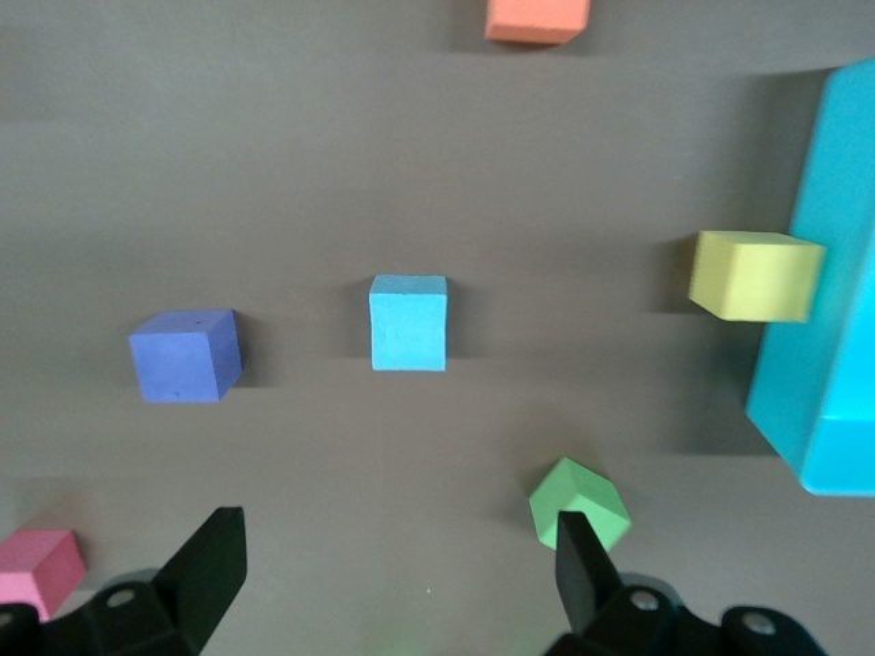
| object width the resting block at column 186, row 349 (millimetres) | 83 |
